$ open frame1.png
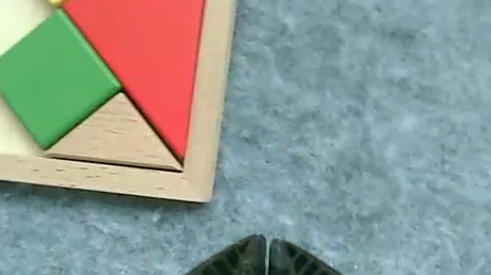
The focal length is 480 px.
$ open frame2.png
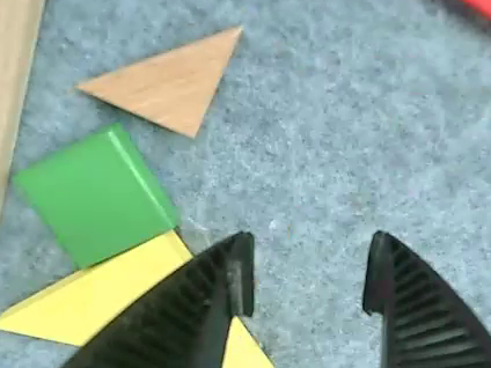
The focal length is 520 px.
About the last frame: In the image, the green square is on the left.
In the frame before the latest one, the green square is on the left.
